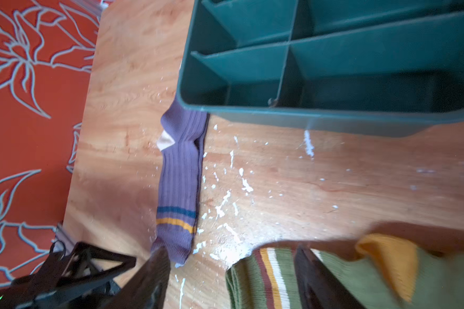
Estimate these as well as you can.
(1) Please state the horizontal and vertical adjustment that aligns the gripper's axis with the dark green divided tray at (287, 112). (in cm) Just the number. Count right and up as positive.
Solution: [+4.1, +5.4]
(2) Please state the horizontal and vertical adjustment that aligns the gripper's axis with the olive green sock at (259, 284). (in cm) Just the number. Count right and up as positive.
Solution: [+3.1, -12.3]
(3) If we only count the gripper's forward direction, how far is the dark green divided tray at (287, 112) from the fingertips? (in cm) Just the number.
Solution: 6.6
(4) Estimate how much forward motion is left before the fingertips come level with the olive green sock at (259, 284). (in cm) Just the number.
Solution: 5.2
